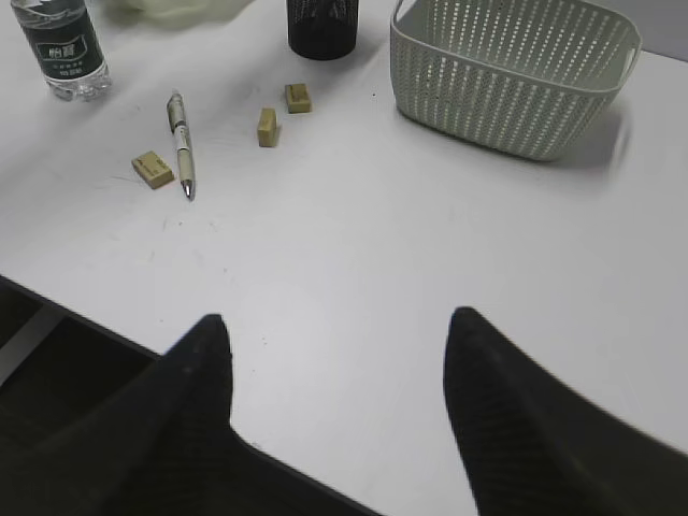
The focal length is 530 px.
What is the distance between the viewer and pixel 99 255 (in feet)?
1.337

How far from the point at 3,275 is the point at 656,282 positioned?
491 millimetres

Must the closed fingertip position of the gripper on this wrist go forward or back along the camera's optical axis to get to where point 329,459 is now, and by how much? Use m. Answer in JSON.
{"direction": "forward", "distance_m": 0.198}

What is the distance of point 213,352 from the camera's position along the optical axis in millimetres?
102

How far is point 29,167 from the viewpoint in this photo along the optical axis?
46.4 centimetres

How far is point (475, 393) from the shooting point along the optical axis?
100mm

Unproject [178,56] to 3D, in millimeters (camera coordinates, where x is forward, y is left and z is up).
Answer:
(575, 181, 196)

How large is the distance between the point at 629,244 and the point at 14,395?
1.163m

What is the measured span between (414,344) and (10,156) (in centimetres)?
38.8

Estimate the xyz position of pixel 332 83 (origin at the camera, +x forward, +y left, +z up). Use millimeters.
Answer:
(555, 14, 162)

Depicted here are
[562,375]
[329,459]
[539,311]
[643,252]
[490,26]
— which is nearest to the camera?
[329,459]

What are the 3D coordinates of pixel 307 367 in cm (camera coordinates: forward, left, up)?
(35.5, 2.6, -8.7)

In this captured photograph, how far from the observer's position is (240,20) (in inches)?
24.52

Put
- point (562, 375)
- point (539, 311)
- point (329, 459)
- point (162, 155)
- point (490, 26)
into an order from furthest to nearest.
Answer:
1. point (490, 26)
2. point (162, 155)
3. point (539, 311)
4. point (562, 375)
5. point (329, 459)

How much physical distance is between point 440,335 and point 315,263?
109 millimetres

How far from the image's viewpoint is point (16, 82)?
1.759 feet

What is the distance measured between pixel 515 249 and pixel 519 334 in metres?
0.078

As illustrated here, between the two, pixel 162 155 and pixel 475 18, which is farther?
pixel 475 18

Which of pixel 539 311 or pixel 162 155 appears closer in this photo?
pixel 539 311

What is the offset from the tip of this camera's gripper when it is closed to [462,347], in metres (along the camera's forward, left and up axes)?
(-0.014, -0.025, 0.003)

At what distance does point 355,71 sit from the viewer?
1.869ft

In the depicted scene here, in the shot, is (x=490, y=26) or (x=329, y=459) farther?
(x=490, y=26)

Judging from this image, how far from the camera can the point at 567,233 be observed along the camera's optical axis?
0.436 meters

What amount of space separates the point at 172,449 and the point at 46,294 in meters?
0.359

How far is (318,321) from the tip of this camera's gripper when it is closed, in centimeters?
25.9

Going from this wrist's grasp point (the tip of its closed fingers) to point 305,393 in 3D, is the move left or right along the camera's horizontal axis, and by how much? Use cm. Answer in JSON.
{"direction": "left", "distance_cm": 2.5}

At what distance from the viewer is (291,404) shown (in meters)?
0.339
